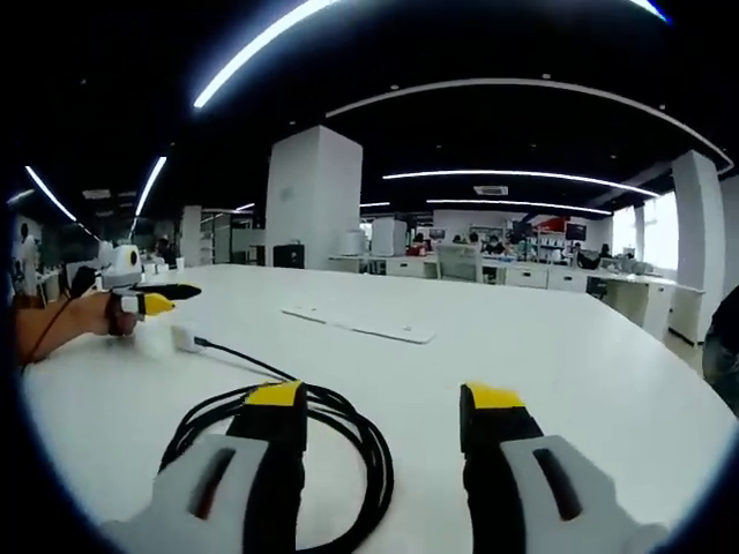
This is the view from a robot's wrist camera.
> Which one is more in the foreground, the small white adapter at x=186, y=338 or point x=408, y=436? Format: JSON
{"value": "point x=408, y=436"}
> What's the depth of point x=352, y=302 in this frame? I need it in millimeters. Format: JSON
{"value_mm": 564}
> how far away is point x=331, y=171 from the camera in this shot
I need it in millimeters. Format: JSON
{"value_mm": 3121}
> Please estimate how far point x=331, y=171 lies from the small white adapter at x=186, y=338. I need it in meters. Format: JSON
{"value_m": 3.338}
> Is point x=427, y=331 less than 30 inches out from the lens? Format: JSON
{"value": true}
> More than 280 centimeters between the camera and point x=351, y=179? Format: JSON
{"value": true}
